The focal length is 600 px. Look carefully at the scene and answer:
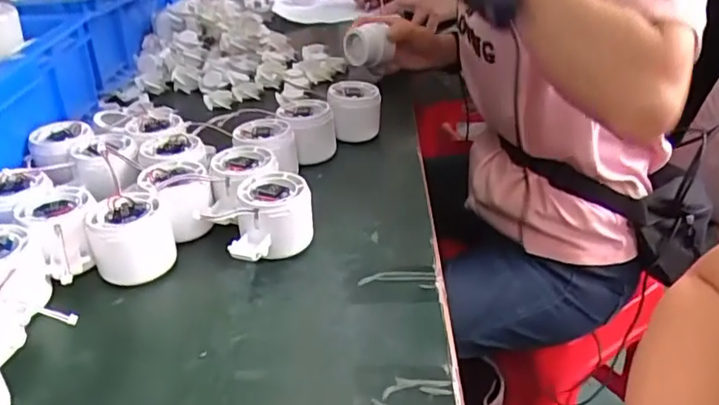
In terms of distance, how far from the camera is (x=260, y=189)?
47.2 centimetres

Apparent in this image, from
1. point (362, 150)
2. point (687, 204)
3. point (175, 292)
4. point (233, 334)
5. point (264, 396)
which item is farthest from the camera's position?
point (687, 204)

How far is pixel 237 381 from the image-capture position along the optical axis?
14.30 inches

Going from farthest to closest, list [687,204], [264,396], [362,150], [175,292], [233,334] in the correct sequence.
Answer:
1. [687,204]
2. [362,150]
3. [175,292]
4. [233,334]
5. [264,396]

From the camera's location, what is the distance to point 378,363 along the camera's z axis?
0.374 metres

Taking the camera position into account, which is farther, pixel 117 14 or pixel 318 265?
pixel 117 14

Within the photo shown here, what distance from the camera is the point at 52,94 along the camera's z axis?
0.601 m

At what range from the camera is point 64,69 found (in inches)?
24.72

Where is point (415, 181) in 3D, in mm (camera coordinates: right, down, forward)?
(60, -23, 643)

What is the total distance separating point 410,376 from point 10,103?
0.412 meters

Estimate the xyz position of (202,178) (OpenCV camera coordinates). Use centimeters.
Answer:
(-12.6, -1.9, 48.2)

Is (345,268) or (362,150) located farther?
(362,150)

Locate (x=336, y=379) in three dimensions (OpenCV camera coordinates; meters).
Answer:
(-0.014, 0.107, 0.364)

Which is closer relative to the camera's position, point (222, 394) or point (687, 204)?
point (222, 394)

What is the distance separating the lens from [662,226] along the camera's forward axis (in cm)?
74.5

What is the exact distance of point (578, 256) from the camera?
2.461ft

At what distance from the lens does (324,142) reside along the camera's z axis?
24.36 inches

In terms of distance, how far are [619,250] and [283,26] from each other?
24.87 inches

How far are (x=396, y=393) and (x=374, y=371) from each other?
0.81 inches

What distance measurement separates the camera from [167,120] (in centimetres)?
58.5

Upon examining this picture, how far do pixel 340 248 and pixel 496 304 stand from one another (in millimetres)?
303

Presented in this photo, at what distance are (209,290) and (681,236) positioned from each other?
60.0 centimetres

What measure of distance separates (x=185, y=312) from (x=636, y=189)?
1.893 feet
